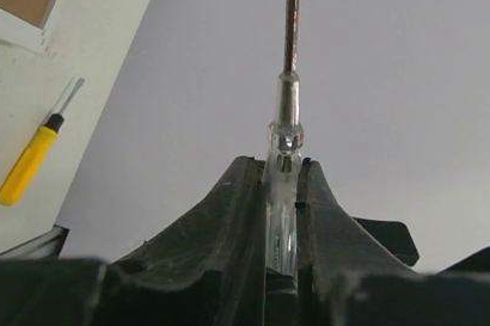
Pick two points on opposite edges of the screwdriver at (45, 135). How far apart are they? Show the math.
True size ≈ 16.0 cm
Opposite edges: (3, 205), (81, 78)
Size in the image = √((81 - 3)² + (205 - 78)²) = 149 px
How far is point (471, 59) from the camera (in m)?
0.84
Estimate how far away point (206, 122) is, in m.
0.78
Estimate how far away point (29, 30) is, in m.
0.37
